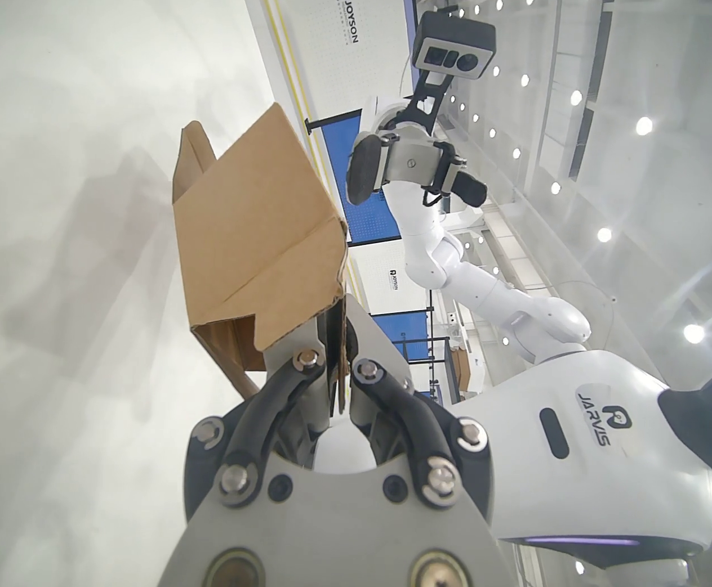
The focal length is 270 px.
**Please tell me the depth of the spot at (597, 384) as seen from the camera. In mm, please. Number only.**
380

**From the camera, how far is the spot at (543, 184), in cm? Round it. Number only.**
477

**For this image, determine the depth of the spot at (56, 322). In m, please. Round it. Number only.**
0.14

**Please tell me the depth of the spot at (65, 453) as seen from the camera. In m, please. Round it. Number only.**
0.13

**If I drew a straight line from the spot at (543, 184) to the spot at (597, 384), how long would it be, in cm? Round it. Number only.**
566

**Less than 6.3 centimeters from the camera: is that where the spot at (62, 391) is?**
no

